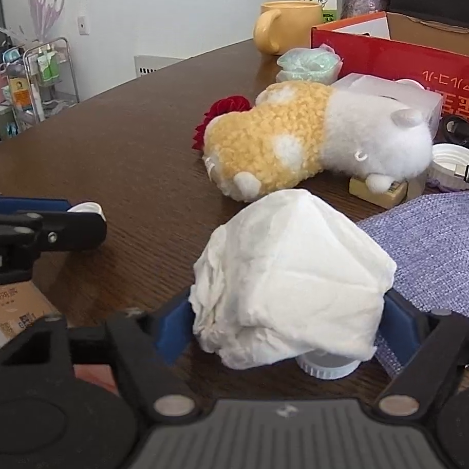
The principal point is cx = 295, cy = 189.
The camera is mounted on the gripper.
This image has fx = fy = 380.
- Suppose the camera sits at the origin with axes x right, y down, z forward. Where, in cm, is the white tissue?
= (0.1, 2.3, 11.1)
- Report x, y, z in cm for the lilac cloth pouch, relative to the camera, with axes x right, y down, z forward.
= (8.4, 2.5, 17.7)
